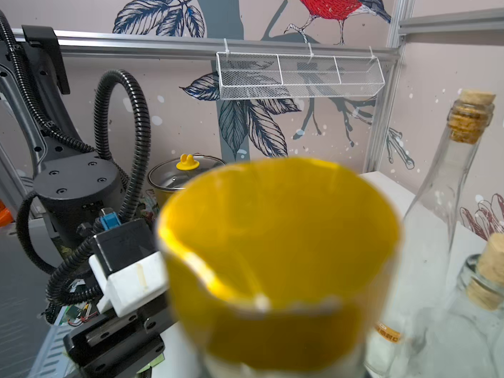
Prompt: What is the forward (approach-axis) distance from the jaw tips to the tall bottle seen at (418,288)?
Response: About 123 millimeters

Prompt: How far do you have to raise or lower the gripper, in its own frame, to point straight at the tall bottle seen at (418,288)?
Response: 99 millimeters down

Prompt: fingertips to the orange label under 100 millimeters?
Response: No

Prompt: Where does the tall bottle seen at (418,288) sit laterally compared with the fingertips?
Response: 137 millimeters to the right

